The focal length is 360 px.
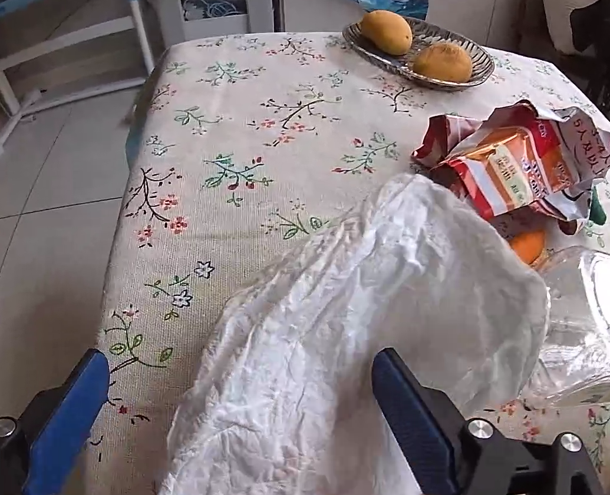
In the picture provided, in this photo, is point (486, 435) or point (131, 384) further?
point (131, 384)

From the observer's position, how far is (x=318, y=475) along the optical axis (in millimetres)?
92

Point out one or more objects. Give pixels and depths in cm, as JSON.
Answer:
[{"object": "large white tissue sheet", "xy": [335, 379], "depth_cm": 10.5}]

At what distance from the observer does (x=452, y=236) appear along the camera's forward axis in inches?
4.41

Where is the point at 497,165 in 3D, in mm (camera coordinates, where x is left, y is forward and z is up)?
(-99, 162, 41)

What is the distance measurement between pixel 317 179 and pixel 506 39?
1427 millimetres

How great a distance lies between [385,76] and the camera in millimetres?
283

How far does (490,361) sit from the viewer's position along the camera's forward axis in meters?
0.103

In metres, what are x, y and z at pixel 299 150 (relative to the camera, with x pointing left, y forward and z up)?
(0.002, 0.216, 0.058)

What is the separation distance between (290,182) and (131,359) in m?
0.123

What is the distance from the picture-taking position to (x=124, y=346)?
134 mm

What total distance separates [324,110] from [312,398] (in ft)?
0.663

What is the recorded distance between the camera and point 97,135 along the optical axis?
0.928 meters

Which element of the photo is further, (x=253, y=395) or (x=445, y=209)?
(x=445, y=209)

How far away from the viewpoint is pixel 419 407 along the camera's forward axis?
8.3 centimetres

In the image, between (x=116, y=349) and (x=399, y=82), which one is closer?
(x=116, y=349)

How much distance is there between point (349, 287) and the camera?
4.26 inches

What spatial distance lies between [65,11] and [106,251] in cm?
98.3
